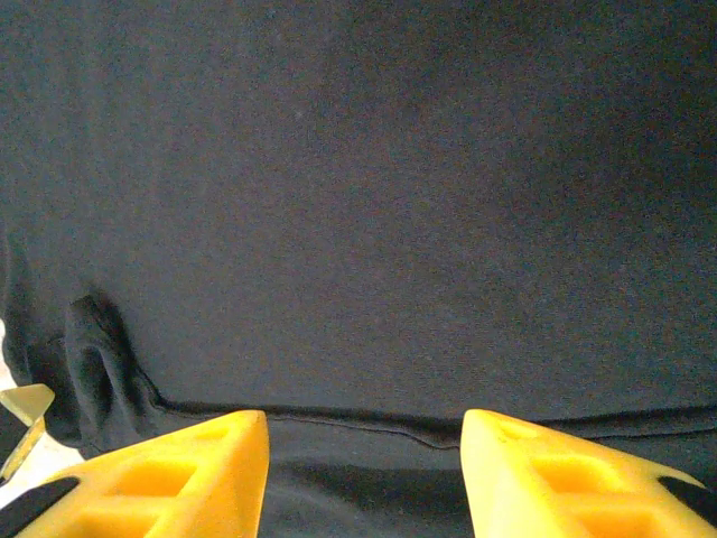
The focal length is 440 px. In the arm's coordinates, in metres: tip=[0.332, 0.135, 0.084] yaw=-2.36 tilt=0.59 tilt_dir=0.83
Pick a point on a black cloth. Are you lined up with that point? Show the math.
Black cloth: pixel (366, 219)
Spot straight below the gripper: (479, 294)
Error right in the picture ≈ -0.042 m
Error up in the picture ≈ 0.018 m
Picture right, in the arm's axes = (cos(yaw), sin(yaw)) = (cos(-2.36), sin(-2.36)) = (-0.710, -0.704)
Picture up, in the arm's axes = (-sin(yaw), cos(yaw)) = (0.704, -0.710)
Move = error right · picture right + error up · picture up = -0.042 · (-0.710, -0.704) + 0.018 · (0.704, -0.710) = (0.042, 0.017) m
New position = tip + move = (0.332, 0.135) + (0.042, 0.017) = (0.374, 0.152) m
Length of the move = √(0.042² + 0.017²) = 0.045 m
Lined up (within 0.02 m)? 0.045 ≥ 0.02, so no
